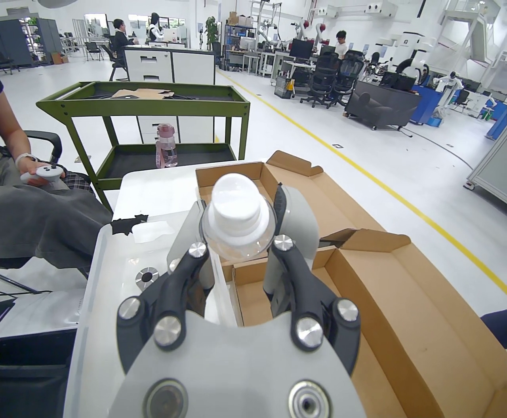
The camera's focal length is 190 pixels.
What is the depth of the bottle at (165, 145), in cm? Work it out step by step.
Physical span ≈ 9.3 cm
Edges: (155, 145), (175, 145)
Apparent span = 175 - 155 = 20 px
Distance = focal length × physical span / apparent span = 190 × 9.3 / 20 = 88.4 cm
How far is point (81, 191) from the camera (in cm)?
56.1
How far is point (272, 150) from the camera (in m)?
2.153
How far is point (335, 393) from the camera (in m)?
0.044
